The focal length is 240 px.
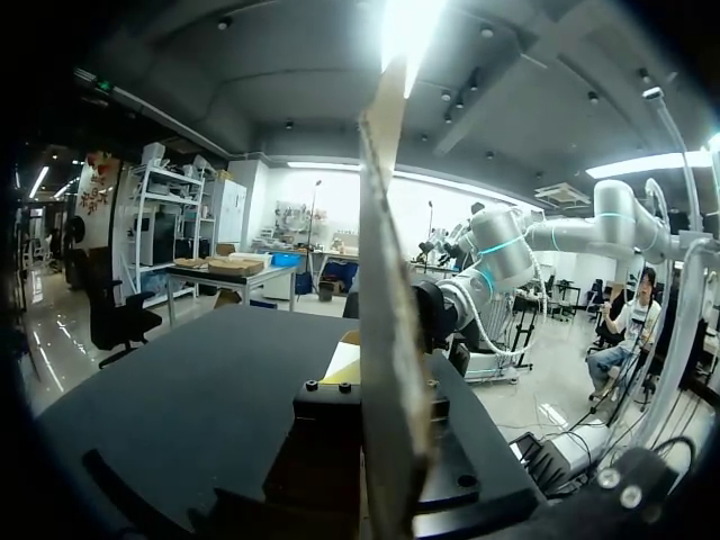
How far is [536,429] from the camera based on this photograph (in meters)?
1.030

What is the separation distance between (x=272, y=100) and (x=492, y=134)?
383.5cm

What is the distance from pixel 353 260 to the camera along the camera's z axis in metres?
4.366

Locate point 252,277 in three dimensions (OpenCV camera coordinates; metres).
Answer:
(-0.717, -0.004, 1.314)

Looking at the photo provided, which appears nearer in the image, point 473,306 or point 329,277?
point 473,306

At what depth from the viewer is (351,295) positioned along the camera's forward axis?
1.197 metres

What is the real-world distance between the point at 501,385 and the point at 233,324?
6.463ft

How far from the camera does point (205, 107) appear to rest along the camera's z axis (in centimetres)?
200.5

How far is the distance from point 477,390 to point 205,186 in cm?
449.8

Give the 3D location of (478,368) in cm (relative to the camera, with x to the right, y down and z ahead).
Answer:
(81.7, 68.4, 156.4)

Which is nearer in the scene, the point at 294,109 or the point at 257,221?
the point at 294,109

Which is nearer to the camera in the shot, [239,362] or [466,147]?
[239,362]

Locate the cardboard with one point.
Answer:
[388, 282]

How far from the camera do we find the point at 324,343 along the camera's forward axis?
0.557m

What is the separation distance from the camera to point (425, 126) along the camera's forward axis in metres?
3.545

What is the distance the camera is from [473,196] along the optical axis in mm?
4908

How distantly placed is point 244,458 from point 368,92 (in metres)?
3.867

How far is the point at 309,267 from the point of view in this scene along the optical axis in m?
4.339
